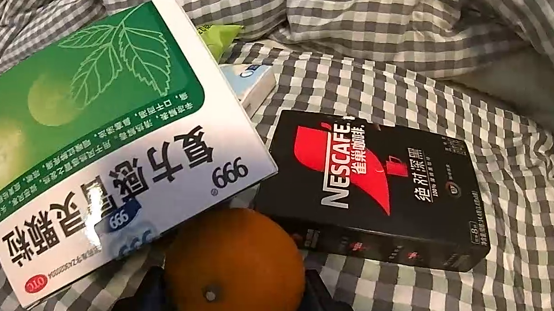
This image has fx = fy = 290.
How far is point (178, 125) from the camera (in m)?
0.077
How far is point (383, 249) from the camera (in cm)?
11.6
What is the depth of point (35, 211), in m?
0.066
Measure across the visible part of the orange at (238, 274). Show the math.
True span: about 4.9 cm
Opposite edges: (173, 300), (298, 251)
Apparent span = sqrt((298 - 173)^2 + (300 - 251)^2) = 134 px
